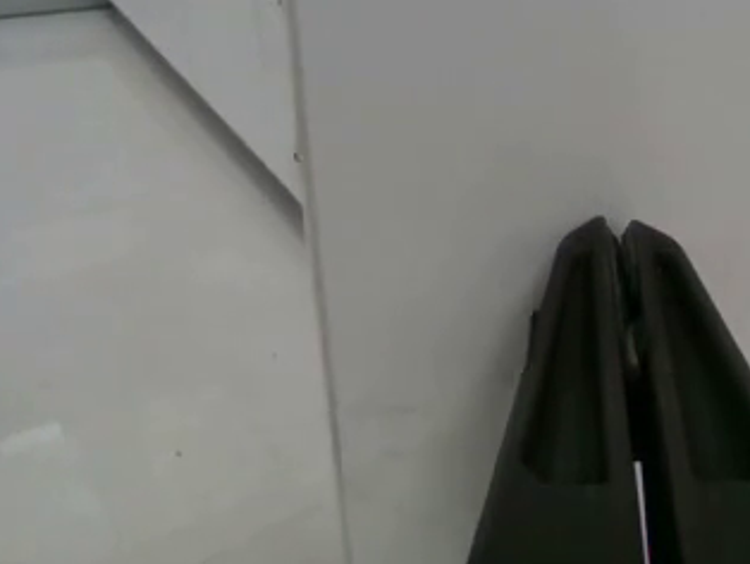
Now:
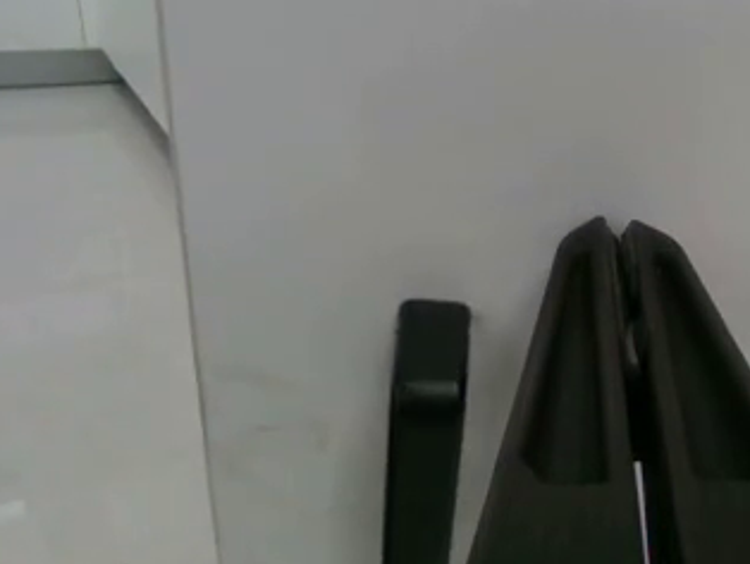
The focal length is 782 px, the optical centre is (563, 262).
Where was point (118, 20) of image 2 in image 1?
out of view
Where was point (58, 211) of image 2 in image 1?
[66, 139]
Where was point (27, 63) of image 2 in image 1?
out of view
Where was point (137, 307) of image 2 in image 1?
[156, 225]
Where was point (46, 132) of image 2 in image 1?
[42, 62]
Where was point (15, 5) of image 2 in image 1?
out of view
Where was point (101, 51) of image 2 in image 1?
out of view
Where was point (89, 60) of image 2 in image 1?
out of view
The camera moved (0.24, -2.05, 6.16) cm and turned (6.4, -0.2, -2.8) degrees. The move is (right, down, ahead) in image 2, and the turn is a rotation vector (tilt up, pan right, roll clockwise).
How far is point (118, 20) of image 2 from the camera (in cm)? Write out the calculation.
Same point in image 1: out of view, so can't triangulate
Depth by eye ≈ 167.4 cm
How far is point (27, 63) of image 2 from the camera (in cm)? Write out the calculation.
Same point in image 1: out of view, so can't triangulate
Depth by eye ≈ 175.8 cm
